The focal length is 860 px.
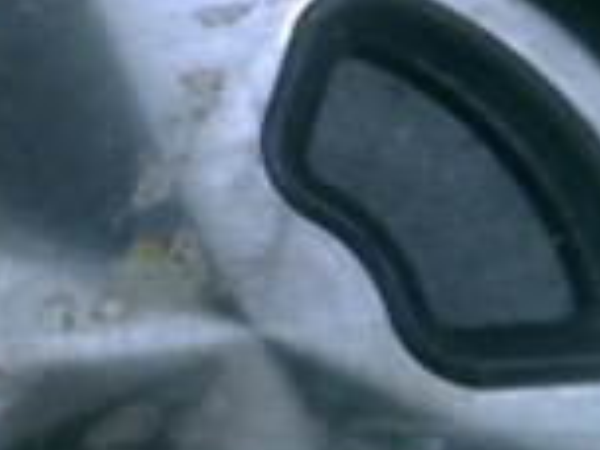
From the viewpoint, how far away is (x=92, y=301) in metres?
0.07

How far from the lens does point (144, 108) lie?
0.231ft

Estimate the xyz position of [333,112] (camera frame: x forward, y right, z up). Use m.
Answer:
(0.074, 0.003, 0.009)

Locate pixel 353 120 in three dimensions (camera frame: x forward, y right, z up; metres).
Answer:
(0.075, 0.004, 0.009)

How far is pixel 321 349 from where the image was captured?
0.225 ft

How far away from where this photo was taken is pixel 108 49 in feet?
0.23

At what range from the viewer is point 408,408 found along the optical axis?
6.8 centimetres

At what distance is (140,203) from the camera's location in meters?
0.07

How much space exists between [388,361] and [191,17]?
0.03 m

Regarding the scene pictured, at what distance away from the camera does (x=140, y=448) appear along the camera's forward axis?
0.06m

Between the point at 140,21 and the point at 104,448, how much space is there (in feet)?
0.12

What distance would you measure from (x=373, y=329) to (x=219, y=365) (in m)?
0.01

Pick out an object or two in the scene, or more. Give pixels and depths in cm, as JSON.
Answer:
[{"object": "round brushed-metal lid", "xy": [262, 313], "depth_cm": 6.8}]

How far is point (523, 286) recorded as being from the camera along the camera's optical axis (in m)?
0.07
